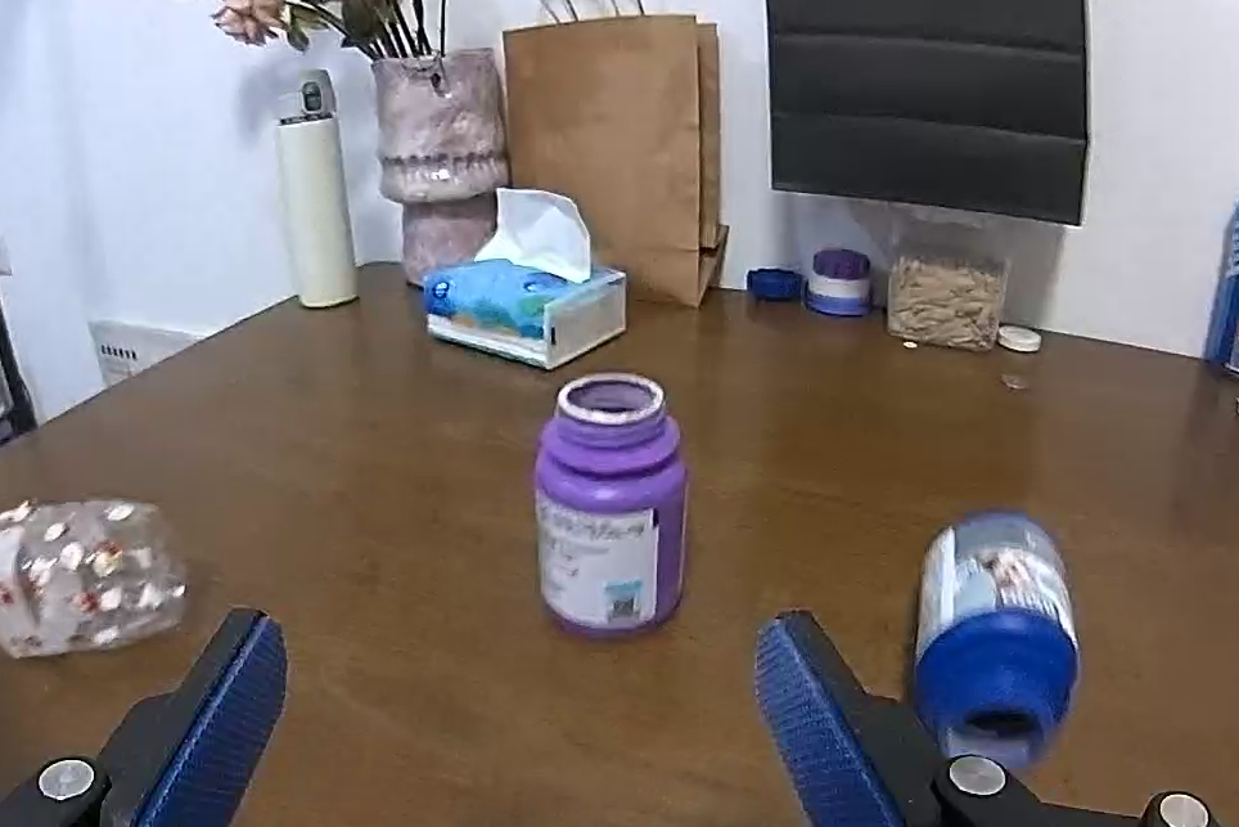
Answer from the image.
The width across the purple bottle @ [612, 518] works out to 59 millimeters.
Relative to the camera, the tissue box @ [528, 300] sits at a depth of 576 millimeters.
End to end, the purple bottle @ [612, 518] spans about 109 millimeters.
The actual distance between the purple bottle @ [612, 518] and the tissue box @ [528, 300] is close to 308 millimeters.
The estimated depth of the blue bottle @ [998, 628] from the camera is 220 millimeters.
